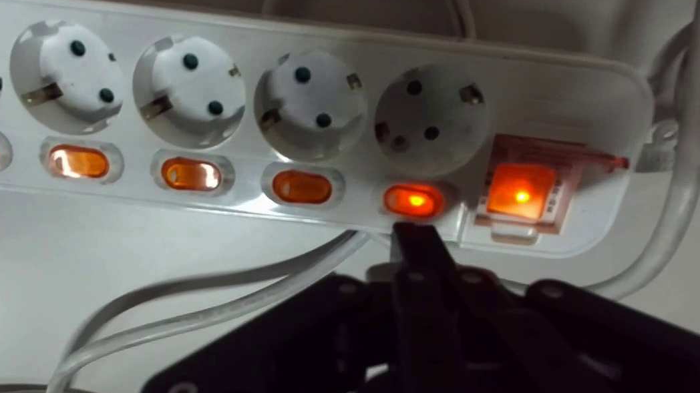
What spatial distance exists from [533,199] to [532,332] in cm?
9.8

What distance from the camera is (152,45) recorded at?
0.534 ft

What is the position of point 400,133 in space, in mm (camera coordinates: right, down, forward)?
(20, -25, 193)

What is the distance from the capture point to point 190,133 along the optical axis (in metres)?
0.18

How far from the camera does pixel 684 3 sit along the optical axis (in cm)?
21.4

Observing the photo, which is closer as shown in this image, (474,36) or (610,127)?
(610,127)

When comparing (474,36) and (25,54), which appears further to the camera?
(474,36)

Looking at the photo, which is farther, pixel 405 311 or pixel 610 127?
pixel 610 127

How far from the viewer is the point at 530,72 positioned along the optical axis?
0.17 metres

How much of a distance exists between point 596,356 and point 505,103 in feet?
0.30

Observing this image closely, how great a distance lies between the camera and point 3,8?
157 mm

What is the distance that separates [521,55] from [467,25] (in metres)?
0.04

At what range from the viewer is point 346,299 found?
4.55 inches

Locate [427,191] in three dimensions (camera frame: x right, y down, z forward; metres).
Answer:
(0.029, -0.002, 0.186)

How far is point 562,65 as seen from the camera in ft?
0.55

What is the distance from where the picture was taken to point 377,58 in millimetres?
166

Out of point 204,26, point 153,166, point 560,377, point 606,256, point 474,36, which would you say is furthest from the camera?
point 606,256

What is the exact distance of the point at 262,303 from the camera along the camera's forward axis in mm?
244

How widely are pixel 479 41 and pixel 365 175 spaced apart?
0.259 feet

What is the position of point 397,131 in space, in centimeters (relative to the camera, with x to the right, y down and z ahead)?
(1.8, -2.6, 19.2)

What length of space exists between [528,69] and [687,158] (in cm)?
5.8

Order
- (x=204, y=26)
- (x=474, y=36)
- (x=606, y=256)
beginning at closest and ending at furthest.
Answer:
(x=204, y=26)
(x=474, y=36)
(x=606, y=256)

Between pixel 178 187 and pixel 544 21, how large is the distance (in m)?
0.17
